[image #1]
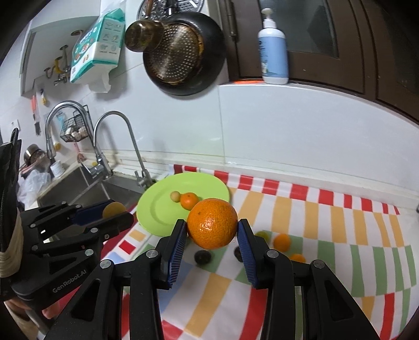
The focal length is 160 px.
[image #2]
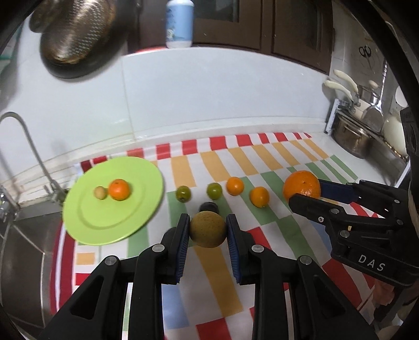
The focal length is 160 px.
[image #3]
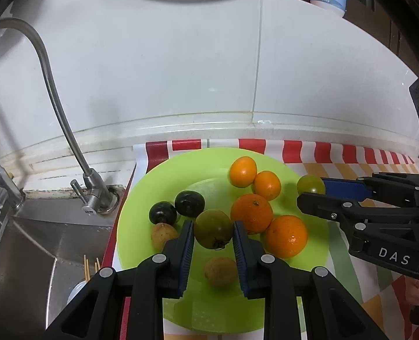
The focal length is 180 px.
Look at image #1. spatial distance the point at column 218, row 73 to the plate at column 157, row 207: 13.2 inches
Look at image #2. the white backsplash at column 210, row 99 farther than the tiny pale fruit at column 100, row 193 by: 4.0 inches
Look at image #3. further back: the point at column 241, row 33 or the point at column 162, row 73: the point at column 162, row 73
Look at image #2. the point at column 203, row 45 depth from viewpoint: 11.9 inches
